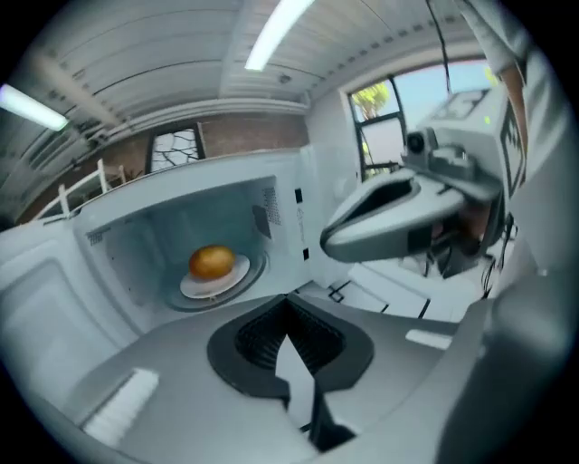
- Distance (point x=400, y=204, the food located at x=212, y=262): 0.9 feet
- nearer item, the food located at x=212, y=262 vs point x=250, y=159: point x=250, y=159
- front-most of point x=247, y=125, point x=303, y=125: point x=247, y=125
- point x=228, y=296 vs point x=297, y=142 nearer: point x=228, y=296
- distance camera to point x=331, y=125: 7.6 feet
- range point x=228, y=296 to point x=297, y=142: 11.2 feet
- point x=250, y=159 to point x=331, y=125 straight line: 10.2 feet
